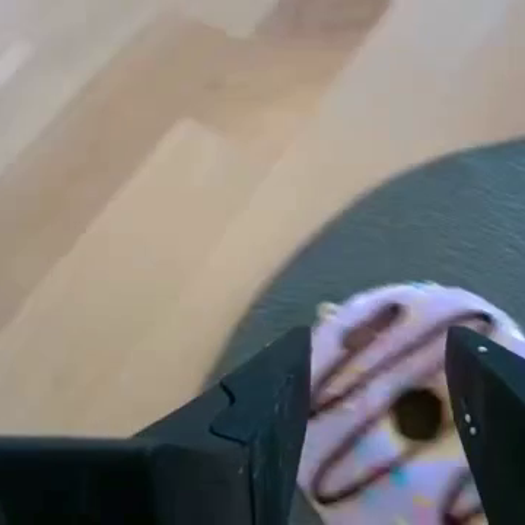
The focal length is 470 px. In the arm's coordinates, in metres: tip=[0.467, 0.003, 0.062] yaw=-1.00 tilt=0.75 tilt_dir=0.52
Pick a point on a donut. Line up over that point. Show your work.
Donut: pixel (400, 394)
Where the gripper would land: (347, 386)
Offset right in the picture ≈ 0.017 m
Offset up in the picture ≈ -0.003 m
Picture right, in the arm's axes = (cos(yaw), sin(yaw)) = (cos(-1.00), sin(-1.00)) = (0.540, -0.841)
Picture up, in the arm's axes = (-sin(yaw), cos(yaw)) = (0.841, 0.540)
Move = offset right × picture right + offset up × picture up = 0.017 × (0.540, -0.841) + (-0.003) × (0.841, 0.540) = (0.007, -0.016) m
Goal = tip + move = (0.467, 0.003) + (0.007, -0.016) = (0.474, -0.013) m
Length of the move = √(0.007² + (-0.016)²) = 0.017 m
Lined up already (within 0.02 m)? 0.017 < 0.02, so yes
